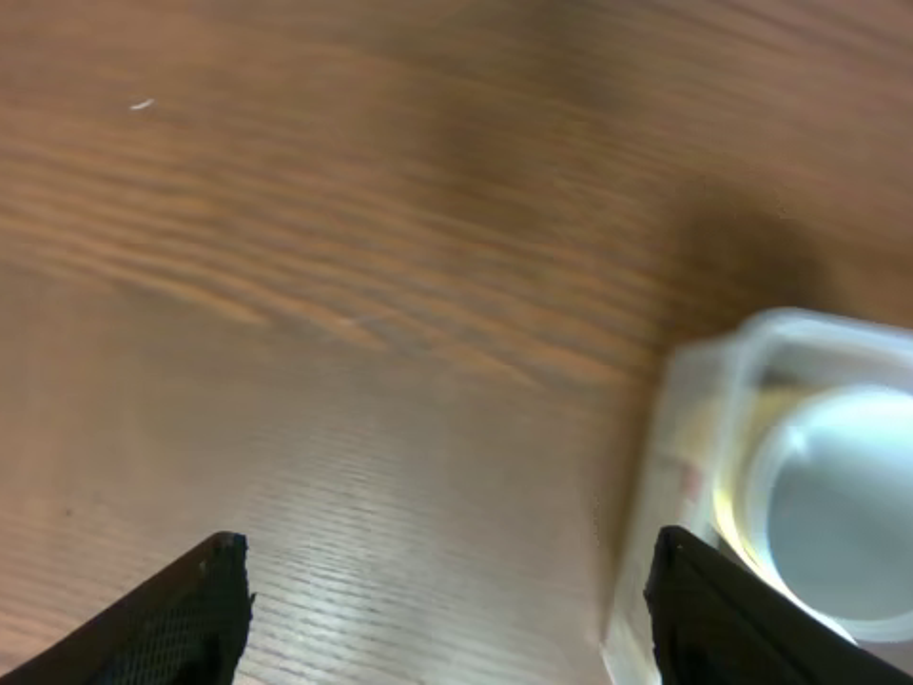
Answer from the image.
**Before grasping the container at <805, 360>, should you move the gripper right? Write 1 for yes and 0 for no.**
1

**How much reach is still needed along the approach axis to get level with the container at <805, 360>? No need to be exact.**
~20 cm.

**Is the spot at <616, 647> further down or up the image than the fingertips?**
Down.

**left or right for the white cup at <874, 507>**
Right.

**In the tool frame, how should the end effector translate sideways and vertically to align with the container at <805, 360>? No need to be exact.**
Right 18 cm, down 7 cm.

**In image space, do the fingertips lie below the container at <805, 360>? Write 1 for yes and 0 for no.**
1.

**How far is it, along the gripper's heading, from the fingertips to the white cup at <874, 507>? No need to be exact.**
~11 cm.

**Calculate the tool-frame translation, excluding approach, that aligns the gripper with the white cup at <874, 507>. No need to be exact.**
Right 17 cm, down 8 cm.

